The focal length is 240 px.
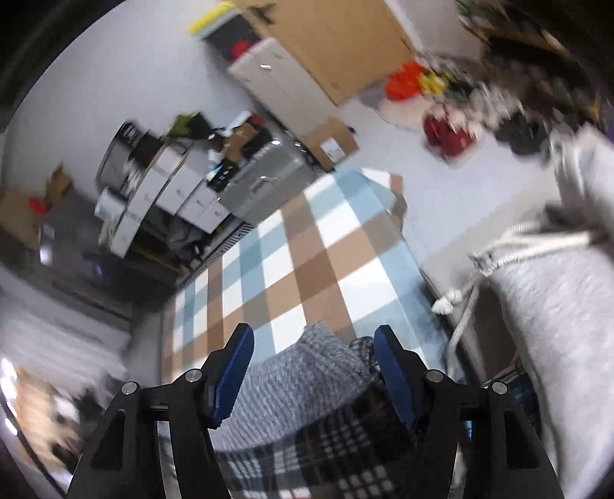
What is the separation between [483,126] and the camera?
688 mm

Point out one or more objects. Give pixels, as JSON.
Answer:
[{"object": "white cord", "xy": [529, 245]}]

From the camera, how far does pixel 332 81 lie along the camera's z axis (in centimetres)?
125.6

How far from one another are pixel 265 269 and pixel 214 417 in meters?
0.37

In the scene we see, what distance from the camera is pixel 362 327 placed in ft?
0.90

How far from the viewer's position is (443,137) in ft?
2.16

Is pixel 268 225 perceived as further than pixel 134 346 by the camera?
No

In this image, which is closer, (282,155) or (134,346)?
(282,155)

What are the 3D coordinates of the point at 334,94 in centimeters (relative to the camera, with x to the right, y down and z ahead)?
(13.3, -120.0, 133.5)

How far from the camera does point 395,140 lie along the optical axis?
0.97 meters

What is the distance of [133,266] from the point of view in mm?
1463

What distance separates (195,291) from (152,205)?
3.370 ft

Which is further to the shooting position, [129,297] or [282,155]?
[129,297]

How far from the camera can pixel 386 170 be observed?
3.060 ft

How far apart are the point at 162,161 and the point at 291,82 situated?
82.3cm

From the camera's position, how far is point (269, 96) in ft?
3.04

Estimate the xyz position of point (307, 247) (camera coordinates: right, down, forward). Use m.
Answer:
(-0.011, -0.030, 0.384)

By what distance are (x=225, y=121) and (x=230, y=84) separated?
27.7cm
